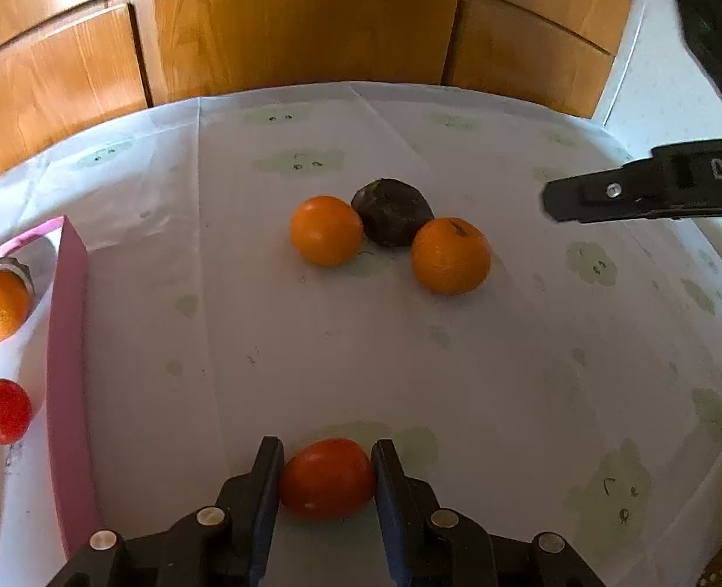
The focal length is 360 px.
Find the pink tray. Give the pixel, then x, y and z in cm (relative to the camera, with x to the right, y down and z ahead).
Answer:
[65, 368], at (-11.4, 2.4, 10.2)

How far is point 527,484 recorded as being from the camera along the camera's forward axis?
120mm

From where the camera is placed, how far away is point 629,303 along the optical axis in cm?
21.1

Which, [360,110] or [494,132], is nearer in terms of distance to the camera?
[360,110]

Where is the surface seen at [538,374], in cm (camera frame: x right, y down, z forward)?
(8.8, 3.6, 15.7)

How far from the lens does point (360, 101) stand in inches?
13.81

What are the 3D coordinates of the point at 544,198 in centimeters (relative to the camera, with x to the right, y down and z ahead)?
(8.2, -4.5, 14.3)

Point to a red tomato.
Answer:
[326, 486]

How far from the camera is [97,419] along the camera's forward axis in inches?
4.34

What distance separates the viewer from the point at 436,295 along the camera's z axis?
0.18m

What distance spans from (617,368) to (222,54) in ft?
1.53

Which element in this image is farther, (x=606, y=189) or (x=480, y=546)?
(x=606, y=189)

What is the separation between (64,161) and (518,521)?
0.44m

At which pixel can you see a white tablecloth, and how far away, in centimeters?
[532,356], 16.4 centimeters

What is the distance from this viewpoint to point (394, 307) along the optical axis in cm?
17.1

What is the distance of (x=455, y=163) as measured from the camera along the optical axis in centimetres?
28.4

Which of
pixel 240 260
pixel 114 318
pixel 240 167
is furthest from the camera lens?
pixel 240 167

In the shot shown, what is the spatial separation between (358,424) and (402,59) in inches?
18.29

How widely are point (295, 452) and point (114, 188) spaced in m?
0.23

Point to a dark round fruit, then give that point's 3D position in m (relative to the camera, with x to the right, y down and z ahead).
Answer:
(391, 211), at (0.017, -0.044, 0.187)

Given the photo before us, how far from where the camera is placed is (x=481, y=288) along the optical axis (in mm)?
189
